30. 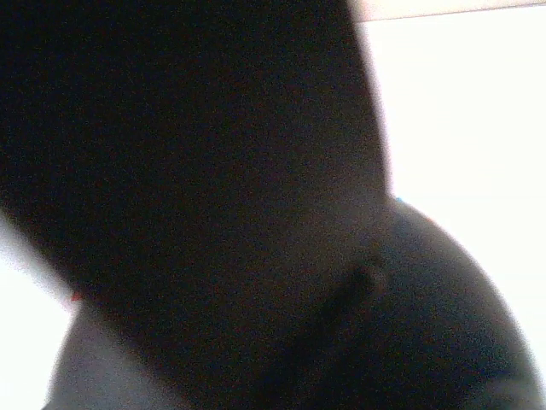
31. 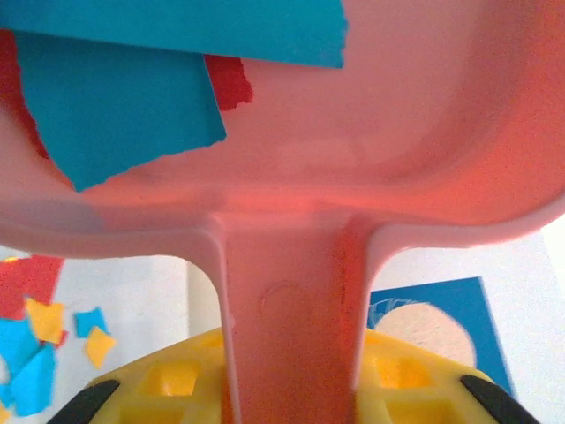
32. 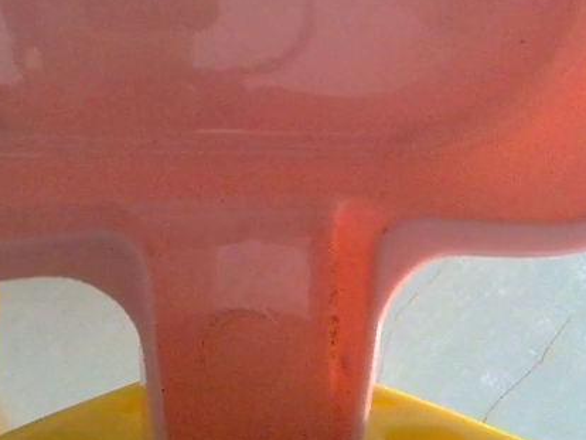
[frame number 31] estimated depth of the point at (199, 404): 0.058 meters
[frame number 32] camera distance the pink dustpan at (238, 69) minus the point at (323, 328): 0.024 meters
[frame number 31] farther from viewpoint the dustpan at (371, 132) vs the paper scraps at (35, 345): the paper scraps
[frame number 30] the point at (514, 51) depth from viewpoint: 0.339 meters
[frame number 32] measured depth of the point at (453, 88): 0.092 meters
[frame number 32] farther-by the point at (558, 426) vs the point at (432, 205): 0.152 meters
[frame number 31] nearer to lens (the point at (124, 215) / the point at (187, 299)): the point at (124, 215)
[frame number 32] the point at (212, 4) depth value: 0.084 meters
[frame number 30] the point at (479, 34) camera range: 0.362 meters
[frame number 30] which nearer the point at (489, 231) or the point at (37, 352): the point at (489, 231)
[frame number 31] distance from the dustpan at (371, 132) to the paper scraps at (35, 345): 0.480 meters
